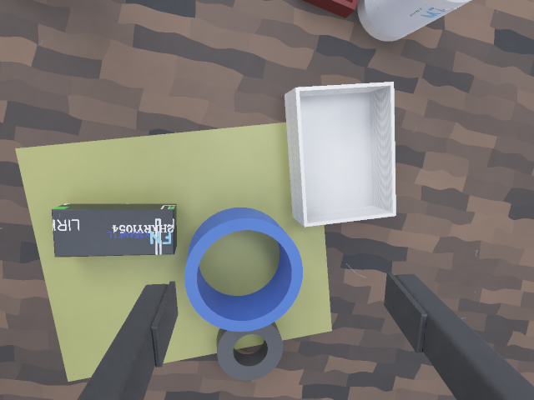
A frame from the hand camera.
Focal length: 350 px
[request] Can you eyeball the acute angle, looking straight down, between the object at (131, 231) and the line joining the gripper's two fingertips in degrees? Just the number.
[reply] 3
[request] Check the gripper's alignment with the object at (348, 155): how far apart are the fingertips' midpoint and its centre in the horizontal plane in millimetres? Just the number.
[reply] 99
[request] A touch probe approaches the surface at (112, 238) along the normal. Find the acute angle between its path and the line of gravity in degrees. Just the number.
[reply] 0
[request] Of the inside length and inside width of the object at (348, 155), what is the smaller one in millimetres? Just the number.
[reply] 76
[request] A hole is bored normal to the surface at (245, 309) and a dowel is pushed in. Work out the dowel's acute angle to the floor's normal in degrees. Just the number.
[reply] 90
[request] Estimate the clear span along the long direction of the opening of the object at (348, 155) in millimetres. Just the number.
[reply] 106
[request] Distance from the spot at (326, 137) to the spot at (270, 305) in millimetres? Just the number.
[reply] 157
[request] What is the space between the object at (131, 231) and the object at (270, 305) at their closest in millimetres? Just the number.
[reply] 11
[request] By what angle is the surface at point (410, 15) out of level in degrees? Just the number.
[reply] 90
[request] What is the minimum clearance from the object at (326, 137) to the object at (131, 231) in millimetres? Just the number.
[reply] 103
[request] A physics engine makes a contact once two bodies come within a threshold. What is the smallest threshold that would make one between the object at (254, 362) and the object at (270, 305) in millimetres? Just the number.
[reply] 6
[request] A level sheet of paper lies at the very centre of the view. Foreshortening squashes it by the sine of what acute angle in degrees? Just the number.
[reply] 77
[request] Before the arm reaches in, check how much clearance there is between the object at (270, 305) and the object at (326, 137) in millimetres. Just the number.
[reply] 15
